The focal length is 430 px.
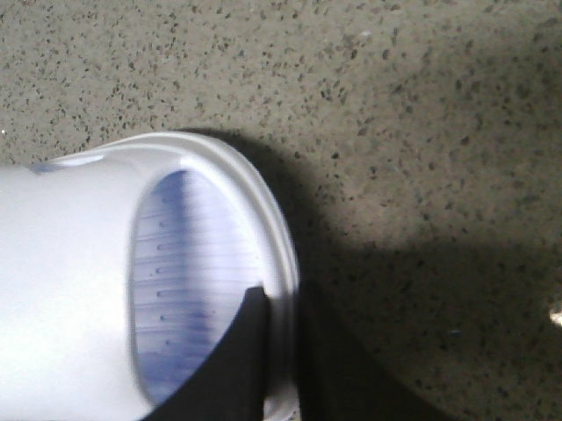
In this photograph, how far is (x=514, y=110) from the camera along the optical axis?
122mm

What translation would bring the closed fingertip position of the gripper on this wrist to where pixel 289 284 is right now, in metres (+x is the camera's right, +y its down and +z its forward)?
(0.001, -0.011, -0.008)

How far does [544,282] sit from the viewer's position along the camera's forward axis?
0.381ft

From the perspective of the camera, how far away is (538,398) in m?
0.115

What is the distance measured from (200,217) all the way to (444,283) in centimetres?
7.8

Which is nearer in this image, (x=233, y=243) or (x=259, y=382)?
(x=259, y=382)

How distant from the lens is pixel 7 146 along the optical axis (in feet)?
0.719

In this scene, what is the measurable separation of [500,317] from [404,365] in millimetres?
31

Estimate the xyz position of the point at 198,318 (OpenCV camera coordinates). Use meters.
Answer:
(-0.028, 0.039, 0.143)

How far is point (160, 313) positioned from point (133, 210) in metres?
0.040

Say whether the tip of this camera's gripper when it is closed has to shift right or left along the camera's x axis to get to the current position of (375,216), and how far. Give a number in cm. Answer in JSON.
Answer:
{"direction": "right", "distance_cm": 2.8}

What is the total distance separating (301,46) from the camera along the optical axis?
0.498 ft

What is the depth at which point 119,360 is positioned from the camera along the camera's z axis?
0.117 metres

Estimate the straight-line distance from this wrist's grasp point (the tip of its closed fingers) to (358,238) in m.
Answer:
0.037

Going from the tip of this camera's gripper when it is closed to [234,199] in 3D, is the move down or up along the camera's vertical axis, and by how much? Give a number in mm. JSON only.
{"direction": "up", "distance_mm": 32}

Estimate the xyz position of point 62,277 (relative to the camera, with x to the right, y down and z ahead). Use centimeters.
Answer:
(-6.4, 2.2, 12.5)

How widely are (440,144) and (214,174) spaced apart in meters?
0.068

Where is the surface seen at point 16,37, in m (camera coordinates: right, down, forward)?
(-0.137, -0.084, 0.222)

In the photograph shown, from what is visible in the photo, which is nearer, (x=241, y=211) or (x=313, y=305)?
(x=313, y=305)

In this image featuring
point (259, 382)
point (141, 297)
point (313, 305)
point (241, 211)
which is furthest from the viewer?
point (141, 297)

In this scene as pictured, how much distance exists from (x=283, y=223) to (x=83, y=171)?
0.068 m

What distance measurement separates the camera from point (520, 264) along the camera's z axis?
11.9 centimetres

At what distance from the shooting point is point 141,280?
14.8cm

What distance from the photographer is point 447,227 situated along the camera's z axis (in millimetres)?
127

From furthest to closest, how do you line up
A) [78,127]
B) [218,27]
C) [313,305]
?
[78,127] → [218,27] → [313,305]

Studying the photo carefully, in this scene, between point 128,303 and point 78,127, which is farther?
point 78,127
